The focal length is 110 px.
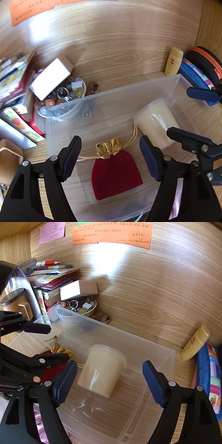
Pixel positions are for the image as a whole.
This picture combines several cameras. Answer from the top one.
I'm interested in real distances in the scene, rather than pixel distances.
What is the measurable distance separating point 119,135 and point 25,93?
178 mm

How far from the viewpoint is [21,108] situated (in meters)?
0.114

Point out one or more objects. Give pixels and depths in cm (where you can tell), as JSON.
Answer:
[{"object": "red velvet pouch", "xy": [115, 174], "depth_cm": 13.3}, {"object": "cream lidded tub", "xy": [157, 126], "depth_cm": 13.5}, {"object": "clear plastic bin", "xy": [111, 97]}, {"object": "white box", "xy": [51, 80], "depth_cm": 14.0}, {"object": "yellow bottle", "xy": [173, 64], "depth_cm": 25.0}]

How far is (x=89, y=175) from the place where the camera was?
0.150m

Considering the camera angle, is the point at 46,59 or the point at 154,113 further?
the point at 46,59

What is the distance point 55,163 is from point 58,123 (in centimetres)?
14.8

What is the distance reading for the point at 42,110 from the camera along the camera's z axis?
15.6 centimetres

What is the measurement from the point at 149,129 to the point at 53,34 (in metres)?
0.238

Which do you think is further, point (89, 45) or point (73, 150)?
point (89, 45)

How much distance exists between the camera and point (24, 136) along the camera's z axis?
0.141 metres

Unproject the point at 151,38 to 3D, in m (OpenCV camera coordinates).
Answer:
(0.107, -0.189, 0.212)

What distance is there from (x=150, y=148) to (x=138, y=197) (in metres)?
0.114

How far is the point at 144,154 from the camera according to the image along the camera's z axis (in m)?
0.095

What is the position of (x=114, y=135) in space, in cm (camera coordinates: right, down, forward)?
(0.7, 4.5, 19.1)

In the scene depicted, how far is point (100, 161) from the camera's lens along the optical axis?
137mm

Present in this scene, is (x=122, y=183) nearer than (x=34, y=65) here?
Yes

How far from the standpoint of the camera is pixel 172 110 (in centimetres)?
22.2

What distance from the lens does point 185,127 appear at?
19.2cm
